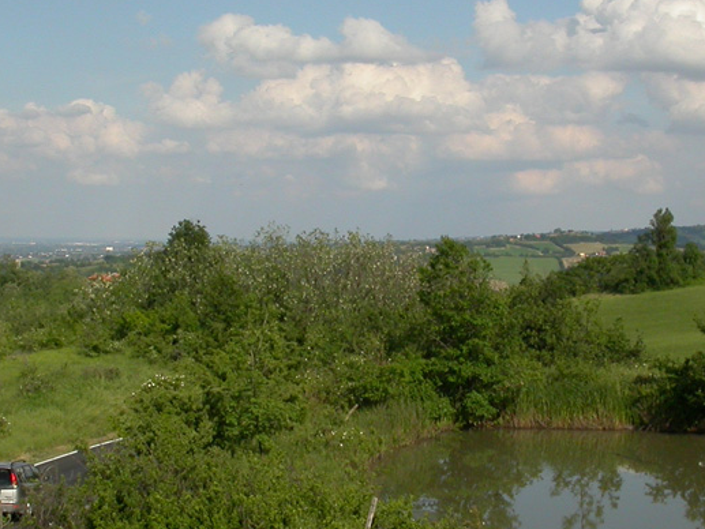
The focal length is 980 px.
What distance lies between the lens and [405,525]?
13.7 m

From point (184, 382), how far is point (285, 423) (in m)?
2.50

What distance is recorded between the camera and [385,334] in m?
39.4

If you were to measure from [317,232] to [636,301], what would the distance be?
103 feet

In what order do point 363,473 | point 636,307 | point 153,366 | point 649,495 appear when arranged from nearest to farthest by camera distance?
point 363,473 → point 649,495 → point 153,366 → point 636,307

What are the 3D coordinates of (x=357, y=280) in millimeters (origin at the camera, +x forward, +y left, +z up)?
(50167, -270, -822)

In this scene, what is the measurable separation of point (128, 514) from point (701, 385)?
24237 mm

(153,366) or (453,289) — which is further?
(153,366)

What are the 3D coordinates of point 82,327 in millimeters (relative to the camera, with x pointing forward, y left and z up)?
(54104, 14964, -3527)

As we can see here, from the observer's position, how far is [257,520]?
46.6ft

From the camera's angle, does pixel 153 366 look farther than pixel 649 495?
Yes

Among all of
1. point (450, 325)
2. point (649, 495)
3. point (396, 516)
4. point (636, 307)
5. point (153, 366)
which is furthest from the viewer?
point (636, 307)

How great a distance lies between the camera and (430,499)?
2512 centimetres

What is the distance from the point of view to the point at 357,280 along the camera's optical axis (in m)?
50.2

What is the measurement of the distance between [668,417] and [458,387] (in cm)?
735

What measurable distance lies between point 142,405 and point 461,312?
61.8ft

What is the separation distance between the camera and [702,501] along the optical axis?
25739 mm

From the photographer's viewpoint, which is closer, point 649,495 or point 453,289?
point 649,495

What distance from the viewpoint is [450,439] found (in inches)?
1336

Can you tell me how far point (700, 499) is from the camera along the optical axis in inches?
1019

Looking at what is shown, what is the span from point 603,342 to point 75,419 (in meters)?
20.9

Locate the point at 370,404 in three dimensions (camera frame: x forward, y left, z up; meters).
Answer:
(34.80, -0.63, -4.99)

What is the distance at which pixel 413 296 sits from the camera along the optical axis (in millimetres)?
46668
